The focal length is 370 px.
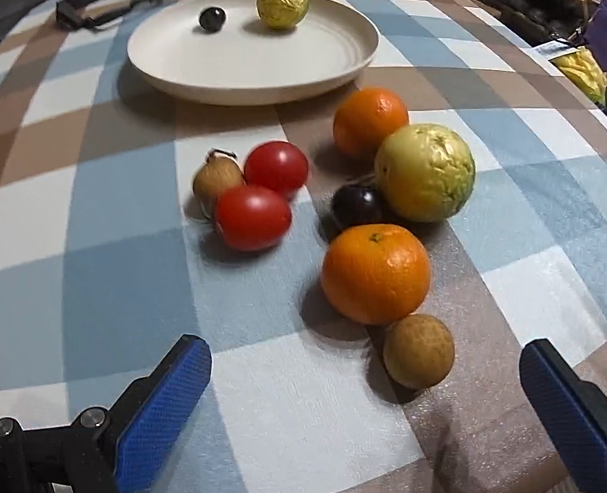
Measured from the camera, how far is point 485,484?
112 millimetres

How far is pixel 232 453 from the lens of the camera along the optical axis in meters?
0.12

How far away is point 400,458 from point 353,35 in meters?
0.31

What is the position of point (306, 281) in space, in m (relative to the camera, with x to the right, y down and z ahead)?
(0.001, 0.015, 0.162)

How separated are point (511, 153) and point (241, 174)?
0.19m

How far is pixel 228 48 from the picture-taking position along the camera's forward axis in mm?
271

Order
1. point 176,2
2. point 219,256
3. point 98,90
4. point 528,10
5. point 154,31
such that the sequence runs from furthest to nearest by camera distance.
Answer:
point 528,10
point 176,2
point 154,31
point 98,90
point 219,256

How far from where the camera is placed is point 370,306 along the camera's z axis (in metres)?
0.13

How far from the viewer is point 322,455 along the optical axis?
121mm

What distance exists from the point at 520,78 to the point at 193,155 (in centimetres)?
32.1

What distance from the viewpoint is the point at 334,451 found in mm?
122

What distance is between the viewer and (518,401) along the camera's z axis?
0.431ft

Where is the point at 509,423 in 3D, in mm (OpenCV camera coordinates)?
(83, 76, 126)

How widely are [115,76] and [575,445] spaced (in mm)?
340

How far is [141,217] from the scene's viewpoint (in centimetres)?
17.6

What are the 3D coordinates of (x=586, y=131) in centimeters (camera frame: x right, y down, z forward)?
(26.2, -10.8, 26.3)

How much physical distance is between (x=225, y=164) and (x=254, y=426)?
11.2cm

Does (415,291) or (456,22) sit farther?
(456,22)

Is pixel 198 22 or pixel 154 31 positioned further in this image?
pixel 198 22

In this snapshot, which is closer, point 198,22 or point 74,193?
point 74,193

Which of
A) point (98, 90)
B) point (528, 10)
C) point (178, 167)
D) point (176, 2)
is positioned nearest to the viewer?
point (178, 167)

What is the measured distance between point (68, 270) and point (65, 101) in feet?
0.53

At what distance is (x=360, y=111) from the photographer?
17.8cm
